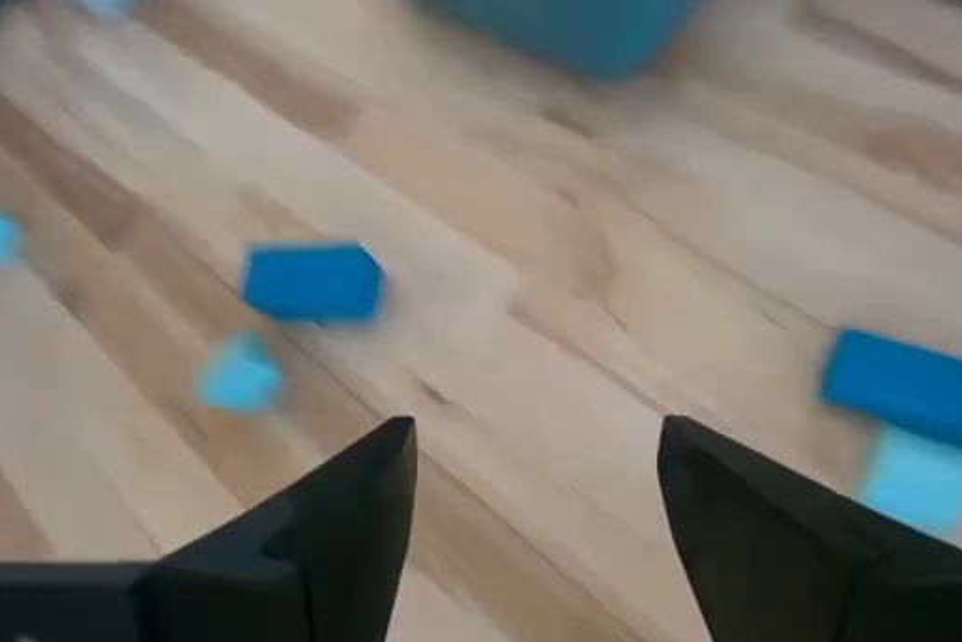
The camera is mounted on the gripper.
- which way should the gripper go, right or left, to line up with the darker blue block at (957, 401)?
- Right
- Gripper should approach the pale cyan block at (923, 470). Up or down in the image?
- Down
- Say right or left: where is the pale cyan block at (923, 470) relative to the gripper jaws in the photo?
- Right
